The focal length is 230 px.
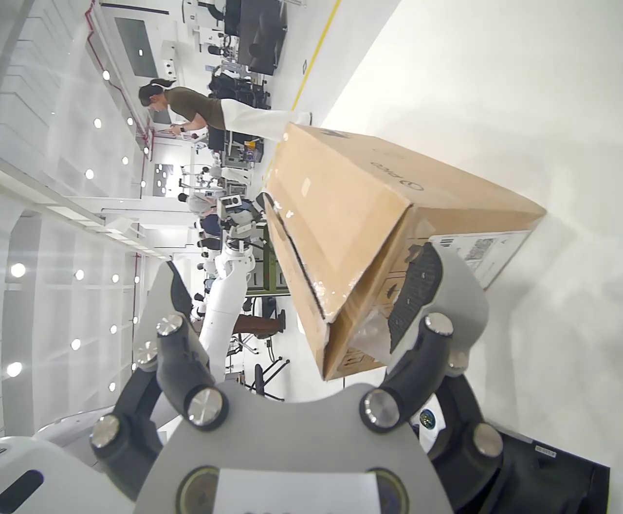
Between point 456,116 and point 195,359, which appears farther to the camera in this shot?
point 456,116

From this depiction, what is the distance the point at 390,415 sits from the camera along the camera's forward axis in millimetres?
54

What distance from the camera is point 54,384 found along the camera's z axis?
12.249 feet

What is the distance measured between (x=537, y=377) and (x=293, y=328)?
2876 millimetres

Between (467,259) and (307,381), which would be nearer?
(467,259)

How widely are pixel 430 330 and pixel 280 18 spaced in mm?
4536

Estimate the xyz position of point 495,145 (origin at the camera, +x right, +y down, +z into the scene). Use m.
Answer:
(0.206, -0.108, 0.226)

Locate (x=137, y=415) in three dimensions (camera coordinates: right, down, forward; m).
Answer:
(-0.048, 0.050, 0.066)

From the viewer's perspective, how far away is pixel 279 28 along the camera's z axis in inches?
126.33

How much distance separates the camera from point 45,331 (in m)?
3.67

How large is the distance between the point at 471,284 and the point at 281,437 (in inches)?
2.95

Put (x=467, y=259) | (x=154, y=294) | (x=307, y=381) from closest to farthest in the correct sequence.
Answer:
(x=154, y=294) < (x=467, y=259) < (x=307, y=381)

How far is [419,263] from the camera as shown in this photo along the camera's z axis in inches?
3.73

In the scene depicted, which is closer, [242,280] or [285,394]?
[242,280]

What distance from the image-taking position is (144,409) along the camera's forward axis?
0.230 ft

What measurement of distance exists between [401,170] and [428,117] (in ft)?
0.58

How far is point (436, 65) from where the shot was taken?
0.28 metres

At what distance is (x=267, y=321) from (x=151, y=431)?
132.33 inches

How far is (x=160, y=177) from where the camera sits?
551.0cm

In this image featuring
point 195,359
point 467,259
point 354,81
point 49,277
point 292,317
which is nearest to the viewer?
point 195,359

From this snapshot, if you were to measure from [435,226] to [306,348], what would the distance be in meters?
2.60

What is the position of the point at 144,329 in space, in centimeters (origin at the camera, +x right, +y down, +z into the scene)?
(-5.6, 2.9, 8.3)

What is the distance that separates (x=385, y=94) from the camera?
1.252 feet
